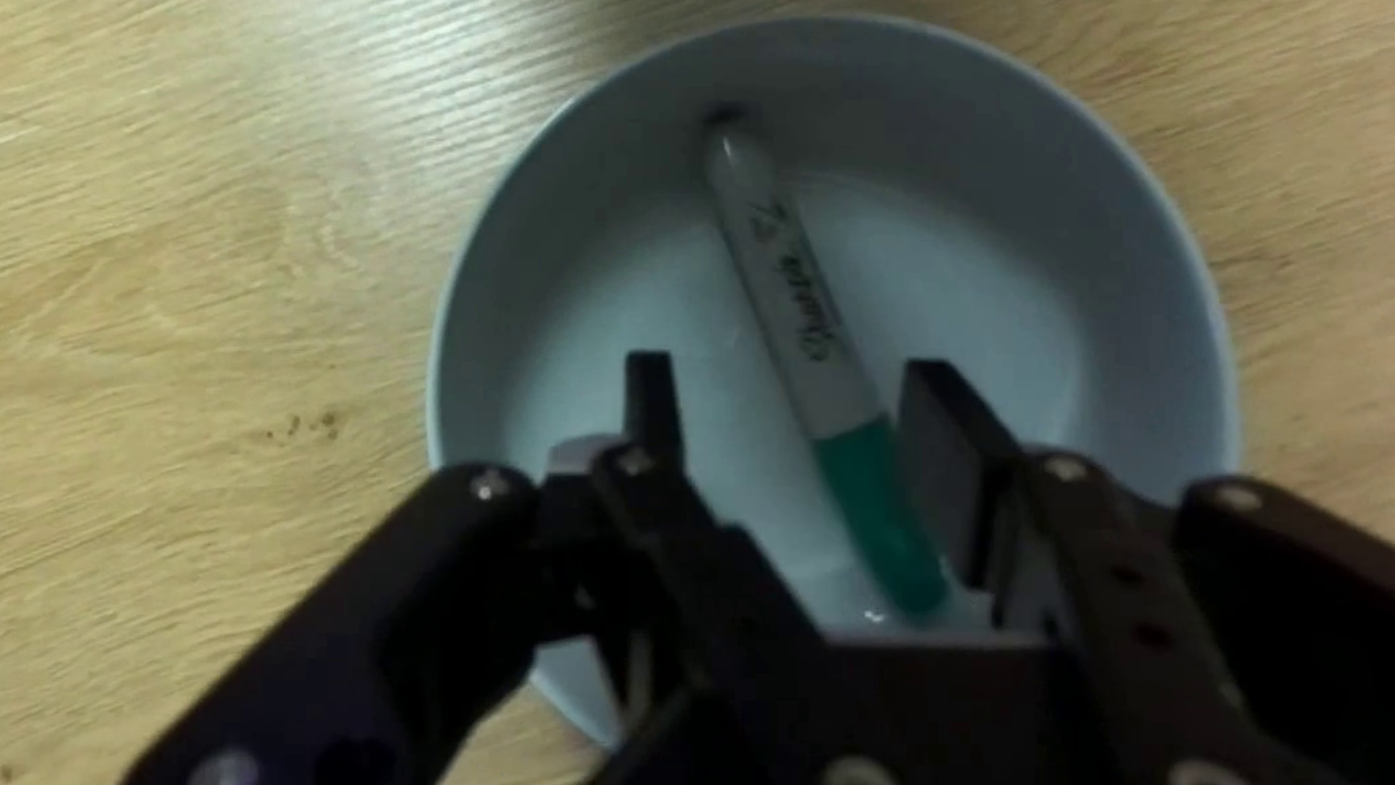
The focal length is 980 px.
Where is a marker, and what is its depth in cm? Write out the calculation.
Location: (836, 403)
Endpoints: (711, 117), (928, 611)
Size in pixels = sqrt((928 - 711)^2 + (611 - 117)^2) = 540 px
Actual size ≈ 14.9 cm
Depth = focal length * actual size / size in pixels = 980 * 14.9 / 540 = 27.0 cm
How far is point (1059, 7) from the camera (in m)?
0.294
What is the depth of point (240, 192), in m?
0.302
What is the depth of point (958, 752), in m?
0.082
